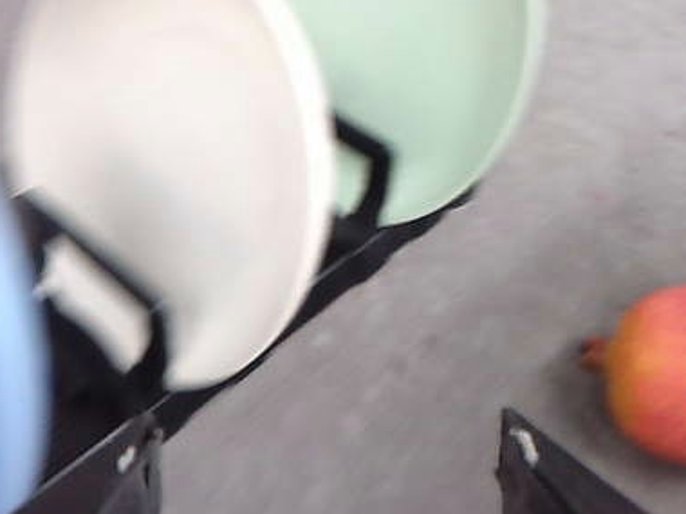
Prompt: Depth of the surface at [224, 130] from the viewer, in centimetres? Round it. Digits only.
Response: 37

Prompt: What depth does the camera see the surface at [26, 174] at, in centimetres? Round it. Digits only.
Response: 44

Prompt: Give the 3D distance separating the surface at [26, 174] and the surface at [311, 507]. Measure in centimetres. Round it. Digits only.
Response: 23

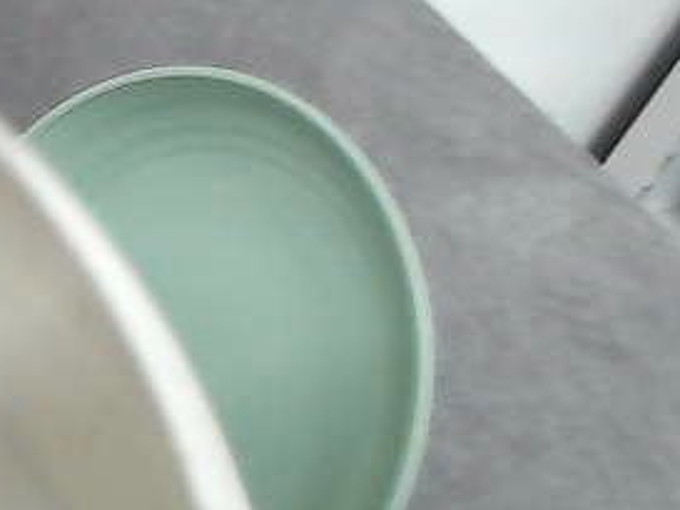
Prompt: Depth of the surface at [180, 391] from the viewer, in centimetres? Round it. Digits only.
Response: 14

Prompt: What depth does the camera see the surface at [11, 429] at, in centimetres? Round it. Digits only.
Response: 16

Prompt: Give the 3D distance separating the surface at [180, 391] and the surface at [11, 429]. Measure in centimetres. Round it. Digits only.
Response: 3

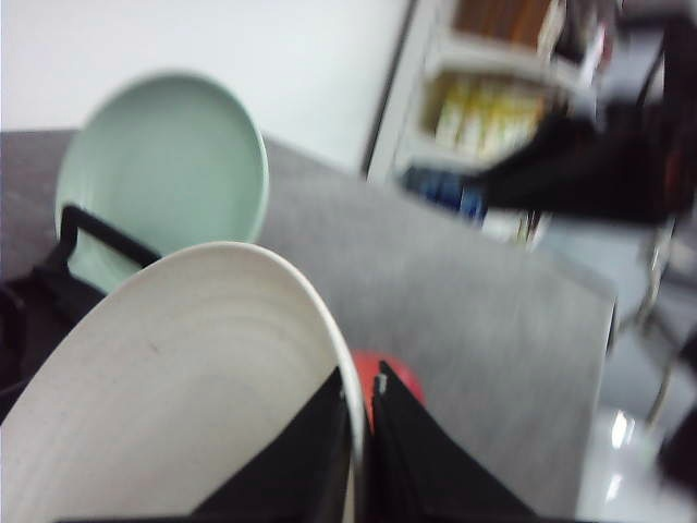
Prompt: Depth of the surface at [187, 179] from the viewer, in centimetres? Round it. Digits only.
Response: 41

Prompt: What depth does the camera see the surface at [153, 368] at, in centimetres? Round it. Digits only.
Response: 20

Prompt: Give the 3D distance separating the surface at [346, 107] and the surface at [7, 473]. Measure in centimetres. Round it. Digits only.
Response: 125

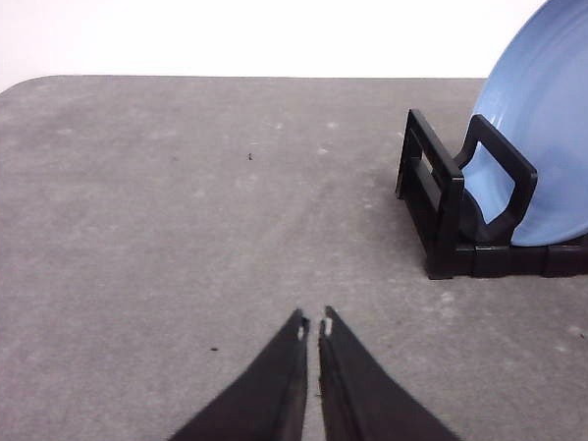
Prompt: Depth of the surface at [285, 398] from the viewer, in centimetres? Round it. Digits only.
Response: 8

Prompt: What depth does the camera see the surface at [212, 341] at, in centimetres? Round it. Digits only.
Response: 26

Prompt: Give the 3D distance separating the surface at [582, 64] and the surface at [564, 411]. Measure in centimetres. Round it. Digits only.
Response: 25

